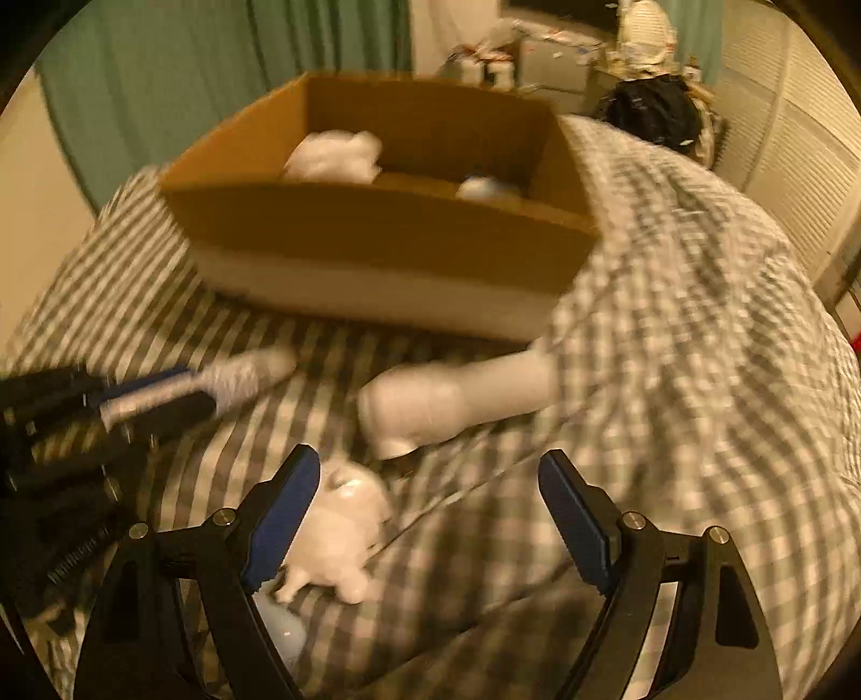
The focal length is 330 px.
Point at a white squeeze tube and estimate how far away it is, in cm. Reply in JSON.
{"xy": [414, 407], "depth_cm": 16.1}
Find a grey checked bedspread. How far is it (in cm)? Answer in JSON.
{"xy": [710, 402], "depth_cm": 13.7}
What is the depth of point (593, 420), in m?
0.152
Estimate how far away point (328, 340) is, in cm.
20.2
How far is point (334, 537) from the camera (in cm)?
13.0
